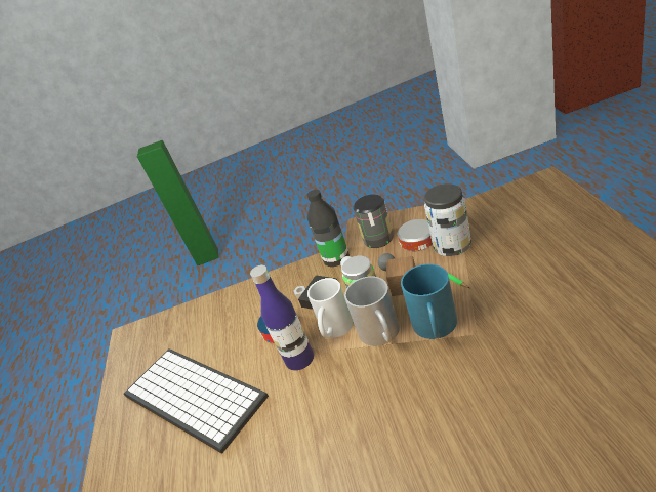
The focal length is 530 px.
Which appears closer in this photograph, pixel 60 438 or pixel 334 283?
pixel 334 283

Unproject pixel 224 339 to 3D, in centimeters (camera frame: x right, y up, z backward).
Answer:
(-22.4, -20.4, -115.2)

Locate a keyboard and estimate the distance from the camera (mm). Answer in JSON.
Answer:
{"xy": [197, 399], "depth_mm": 1015}

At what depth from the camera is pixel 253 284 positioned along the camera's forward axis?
1282 millimetres

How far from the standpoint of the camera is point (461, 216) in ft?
3.610

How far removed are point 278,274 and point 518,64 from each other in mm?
1726

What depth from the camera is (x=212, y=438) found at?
0.931 metres

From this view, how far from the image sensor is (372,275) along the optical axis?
1037 millimetres

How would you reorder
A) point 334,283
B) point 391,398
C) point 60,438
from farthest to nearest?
point 60,438 → point 334,283 → point 391,398

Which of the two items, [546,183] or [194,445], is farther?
[546,183]

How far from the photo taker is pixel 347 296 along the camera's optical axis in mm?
1004

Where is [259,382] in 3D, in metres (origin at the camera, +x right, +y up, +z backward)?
(-0.132, -0.265, -1.024)

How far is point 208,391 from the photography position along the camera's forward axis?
1.021 meters

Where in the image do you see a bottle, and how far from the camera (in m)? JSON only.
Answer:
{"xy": [326, 230], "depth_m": 1.186}

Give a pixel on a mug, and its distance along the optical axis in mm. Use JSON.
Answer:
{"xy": [429, 303], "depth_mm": 925}

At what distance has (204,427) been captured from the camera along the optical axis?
0.952m

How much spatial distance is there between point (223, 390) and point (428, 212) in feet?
1.789

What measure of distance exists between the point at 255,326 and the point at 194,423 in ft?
0.843

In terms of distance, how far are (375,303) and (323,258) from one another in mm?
321

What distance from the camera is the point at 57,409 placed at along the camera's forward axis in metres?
2.106
